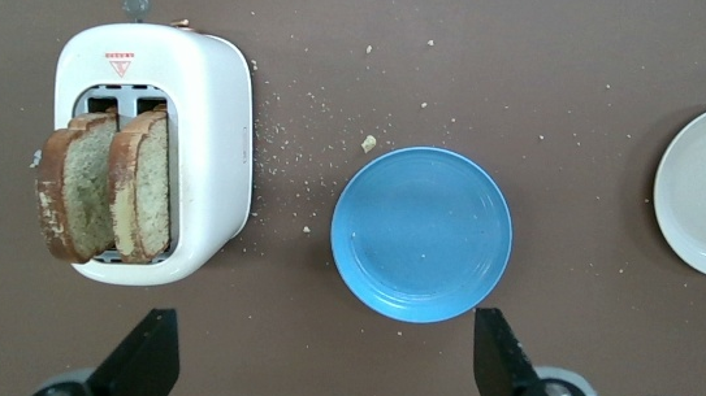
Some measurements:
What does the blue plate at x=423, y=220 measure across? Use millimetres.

about 197 millimeters

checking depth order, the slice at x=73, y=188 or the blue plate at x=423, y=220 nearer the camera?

the slice

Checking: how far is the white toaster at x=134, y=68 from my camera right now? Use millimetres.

about 405 millimeters

